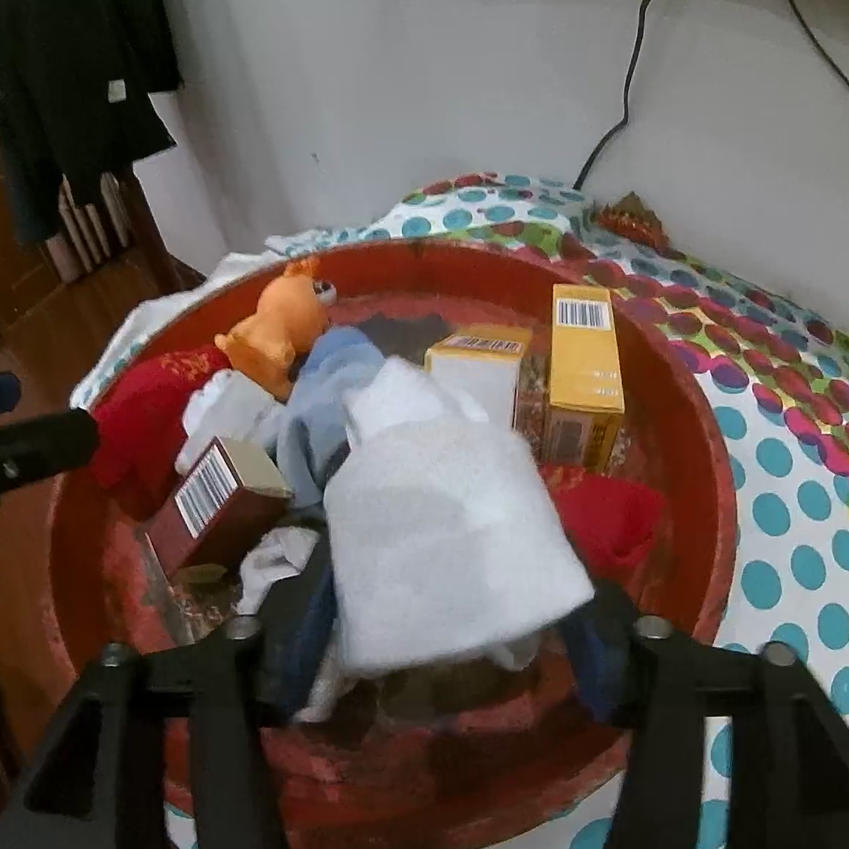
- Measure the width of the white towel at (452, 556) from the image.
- 4.9 cm.
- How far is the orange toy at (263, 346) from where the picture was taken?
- 21.7 cm.
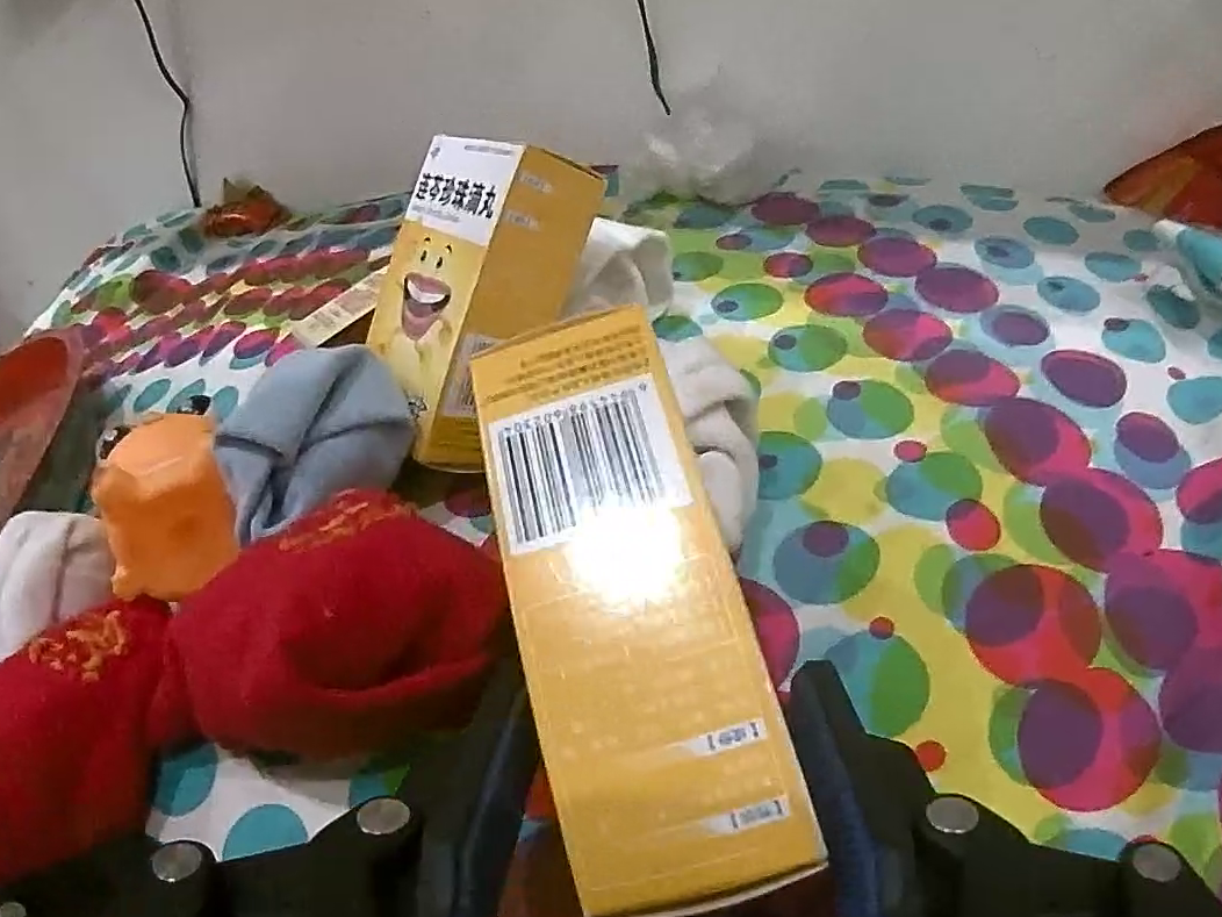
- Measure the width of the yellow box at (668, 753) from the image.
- 3.0 cm.
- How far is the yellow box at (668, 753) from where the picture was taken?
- 8.4 cm.
